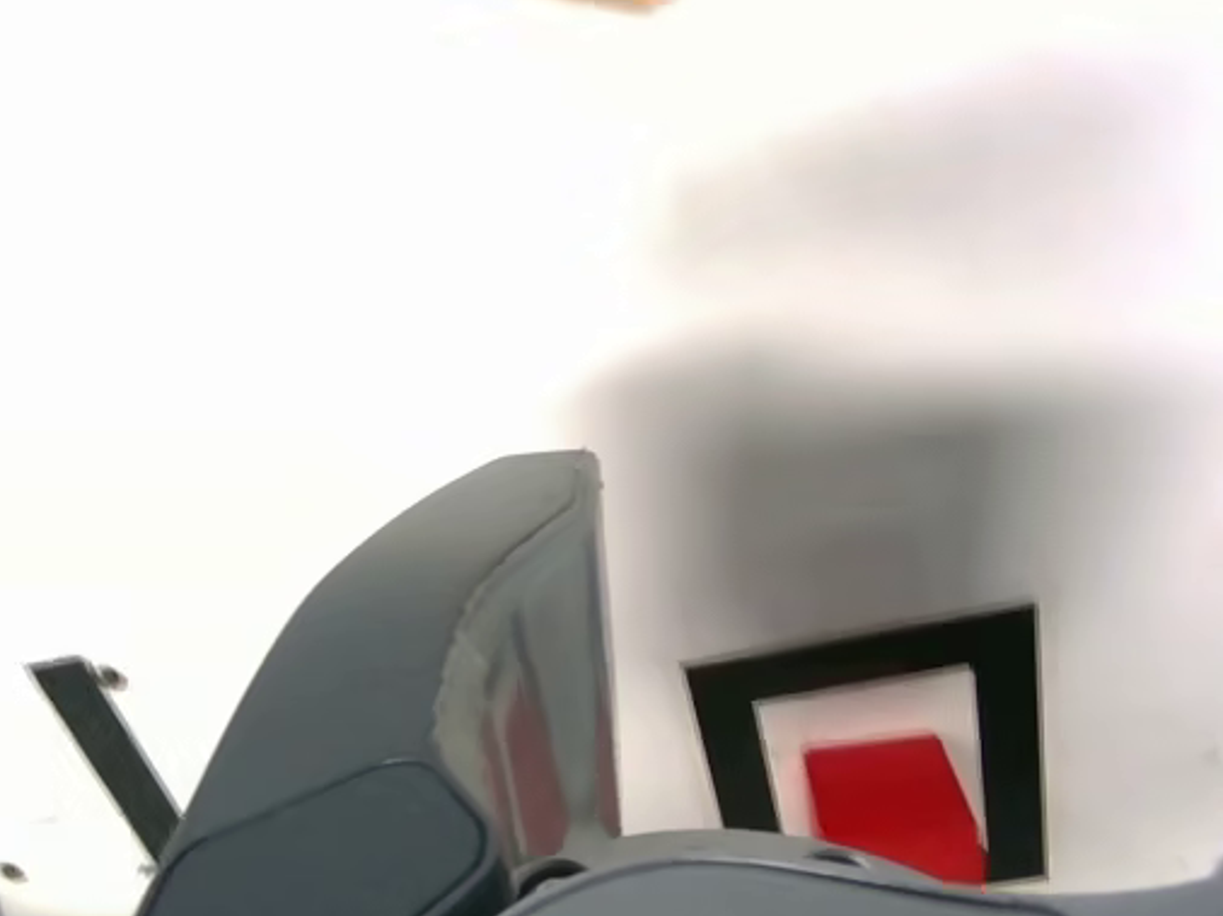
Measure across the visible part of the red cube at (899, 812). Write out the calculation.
Physical span ≈ 4.1 cm
Endpoints: (811, 821), (970, 806)
Span in the image = √((970 − 811)² + (821 − 806)²) = 160 px
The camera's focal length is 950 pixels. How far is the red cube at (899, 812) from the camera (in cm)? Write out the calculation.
Depth = focal length × physical span / span in the image = 950 × 4.1 / 160 = 24.3 cm
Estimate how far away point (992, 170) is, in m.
0.20
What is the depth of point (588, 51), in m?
0.20
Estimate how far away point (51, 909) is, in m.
0.33
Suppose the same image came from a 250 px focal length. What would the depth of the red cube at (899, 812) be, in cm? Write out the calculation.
Depth = focal length × physical span / span in the image = 250 × 4.1 / 160 = 6.4 cm
